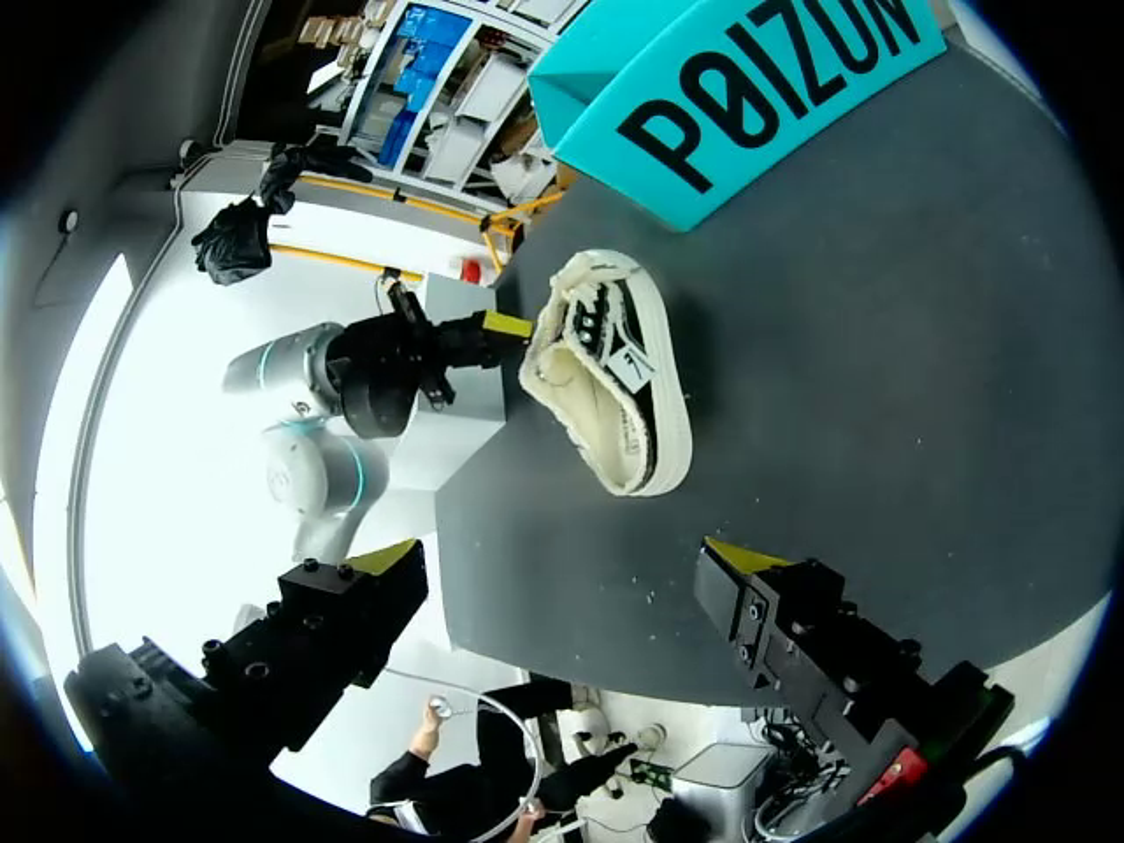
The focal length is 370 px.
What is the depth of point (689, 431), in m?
0.287
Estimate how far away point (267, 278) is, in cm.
144.2
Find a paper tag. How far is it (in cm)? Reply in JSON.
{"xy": [626, 364], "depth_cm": 28.6}
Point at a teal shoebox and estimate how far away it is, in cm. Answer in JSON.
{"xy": [619, 109], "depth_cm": 19.1}
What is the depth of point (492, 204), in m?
2.163
